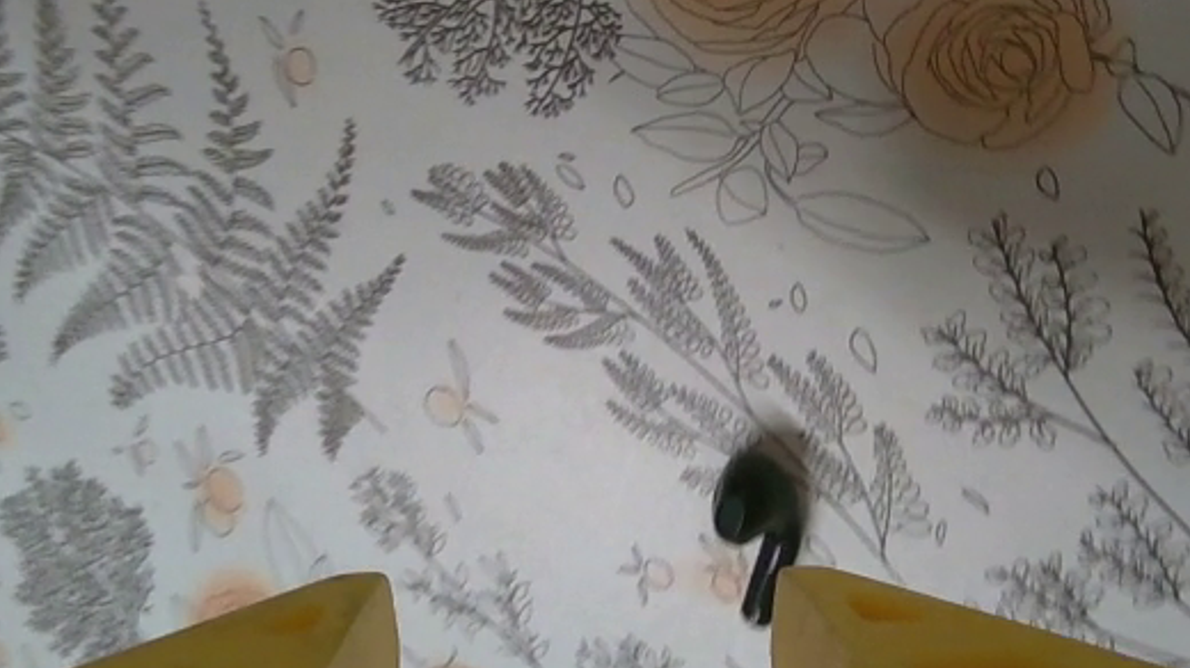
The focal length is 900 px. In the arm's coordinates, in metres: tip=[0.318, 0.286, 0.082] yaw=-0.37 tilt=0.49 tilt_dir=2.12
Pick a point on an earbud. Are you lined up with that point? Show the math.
Earbud: at (758, 499)
Spot straight below the gripper: (732, 422)
Error right in the picture ≈ 0.007 m
Error up in the picture ≈ -0.009 m
Picture right, in the arm's axes = (cos(yaw), sin(yaw)) = (cos(-0.37), sin(-0.37)) = (0.932, -0.362)
Picture up, in the arm's axes = (-sin(yaw), cos(yaw)) = (0.362, 0.932)
Move = error right × picture right + error up × picture up = 0.007 × (0.932, -0.362) + (-0.009) × (0.362, 0.932) = (0.003, -0.011) m
New position = tip + move = (0.318, 0.286) + (0.003, -0.011) = (0.321, 0.275) m
Length of the move = √(0.003² + (-0.011)²) = 0.011 m
Lined up (within 0.02 m)? 0.011 < 0.02, so yes
